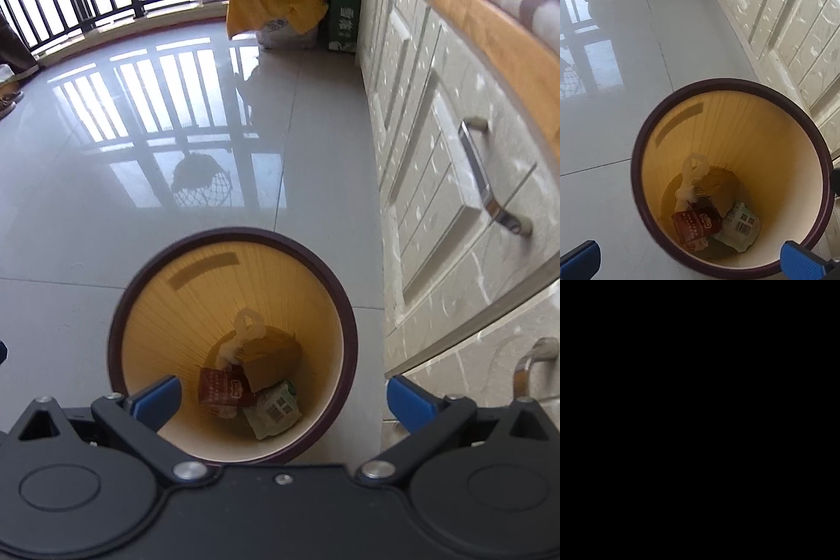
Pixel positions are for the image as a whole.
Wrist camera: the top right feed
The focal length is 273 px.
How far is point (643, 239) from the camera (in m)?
0.530
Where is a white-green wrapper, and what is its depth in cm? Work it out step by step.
Position in the image: (740, 224)
Endpoints: (729, 246), (750, 211)
Apparent size = √((750 - 729)² + (246 - 211)²) = 41 px
Real size ≈ 7.6 cm
Distance = focal length · real size / apparent size = 273 · 7.6 / 41 = 50.6 cm
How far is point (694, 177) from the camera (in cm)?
52.3
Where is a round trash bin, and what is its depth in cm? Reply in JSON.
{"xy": [824, 168], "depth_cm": 32.1}
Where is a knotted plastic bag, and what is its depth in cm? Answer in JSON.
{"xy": [692, 177], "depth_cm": 52.3}
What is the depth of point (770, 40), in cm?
51.2
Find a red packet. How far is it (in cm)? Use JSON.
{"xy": [697, 225], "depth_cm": 47.6}
